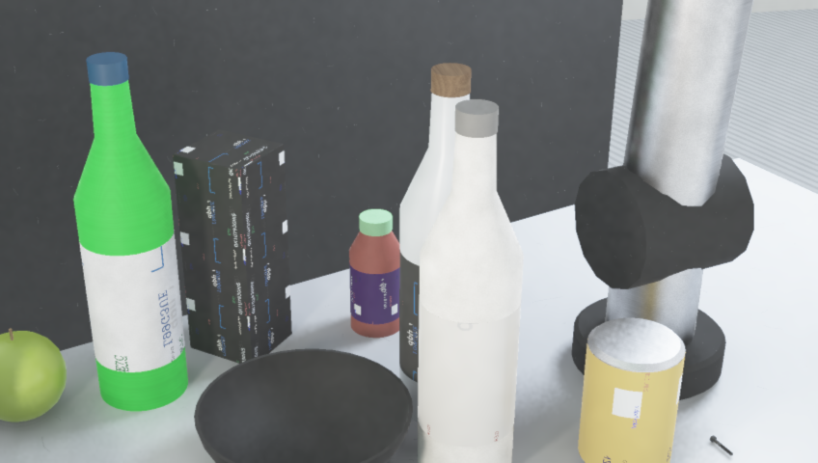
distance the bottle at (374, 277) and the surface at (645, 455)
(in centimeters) 30.4
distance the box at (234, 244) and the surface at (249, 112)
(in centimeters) 40.8
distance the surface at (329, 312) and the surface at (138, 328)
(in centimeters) 23.4
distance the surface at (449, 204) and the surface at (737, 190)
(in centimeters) 28.5
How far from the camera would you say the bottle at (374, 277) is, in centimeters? 106.6
